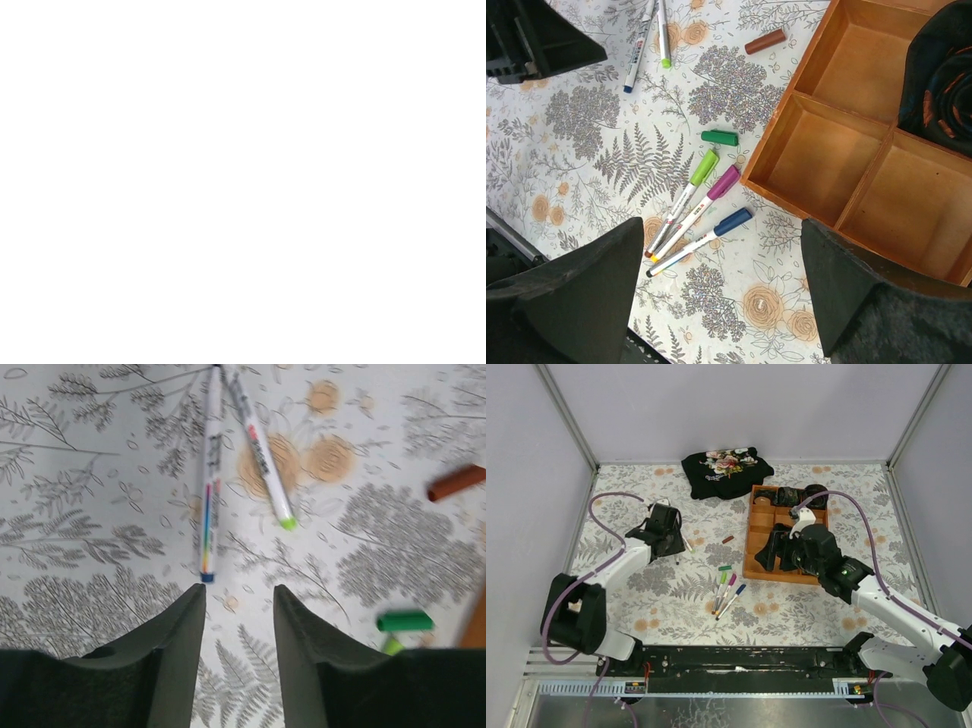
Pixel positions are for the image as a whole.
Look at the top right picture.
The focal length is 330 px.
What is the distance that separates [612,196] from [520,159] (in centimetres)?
21.2

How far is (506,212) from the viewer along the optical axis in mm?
513

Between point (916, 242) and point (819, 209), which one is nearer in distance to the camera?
point (916, 242)

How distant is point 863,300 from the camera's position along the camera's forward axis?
82 mm

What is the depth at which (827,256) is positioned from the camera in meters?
0.110

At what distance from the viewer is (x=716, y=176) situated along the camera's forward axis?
35.1 centimetres

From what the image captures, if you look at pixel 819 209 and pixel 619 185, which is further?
pixel 619 185

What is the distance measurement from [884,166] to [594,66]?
15.60 inches

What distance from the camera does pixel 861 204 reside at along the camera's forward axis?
281 millimetres

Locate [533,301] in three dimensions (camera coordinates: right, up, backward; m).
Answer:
(-0.038, -0.024, -0.063)

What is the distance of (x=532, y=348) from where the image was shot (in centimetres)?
6.4

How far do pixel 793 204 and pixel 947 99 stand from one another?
0.127 metres

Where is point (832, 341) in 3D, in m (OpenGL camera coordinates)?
(0.033, -0.052, -0.106)

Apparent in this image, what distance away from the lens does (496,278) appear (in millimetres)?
432

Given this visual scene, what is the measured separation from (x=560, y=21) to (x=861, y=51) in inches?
10.75

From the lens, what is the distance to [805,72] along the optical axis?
275 millimetres

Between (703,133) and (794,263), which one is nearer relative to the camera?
(794,263)
